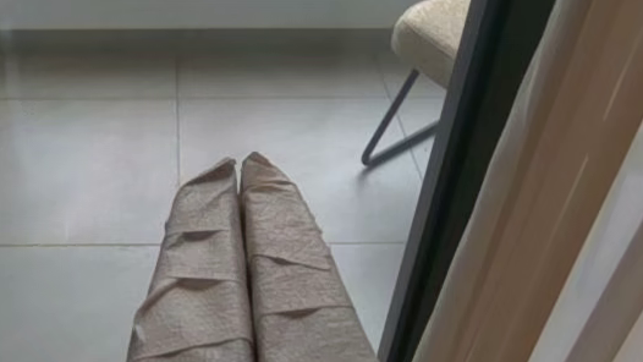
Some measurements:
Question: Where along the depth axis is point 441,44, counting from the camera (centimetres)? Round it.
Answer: 144cm.

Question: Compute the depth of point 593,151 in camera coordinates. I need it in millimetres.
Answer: 418mm.

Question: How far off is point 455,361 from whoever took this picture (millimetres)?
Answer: 512mm.

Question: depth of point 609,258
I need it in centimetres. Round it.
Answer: 49cm.

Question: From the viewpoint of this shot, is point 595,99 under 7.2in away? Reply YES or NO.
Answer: NO.

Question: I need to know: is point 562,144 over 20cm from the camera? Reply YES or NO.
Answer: YES.

